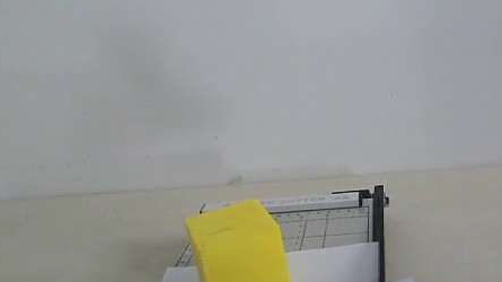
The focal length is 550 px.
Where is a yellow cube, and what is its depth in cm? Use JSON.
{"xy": [237, 243], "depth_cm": 39.9}
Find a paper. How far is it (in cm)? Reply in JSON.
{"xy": [342, 273], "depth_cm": 44.6}
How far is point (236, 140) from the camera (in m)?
0.693
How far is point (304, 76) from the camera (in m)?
0.644
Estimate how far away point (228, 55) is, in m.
0.643
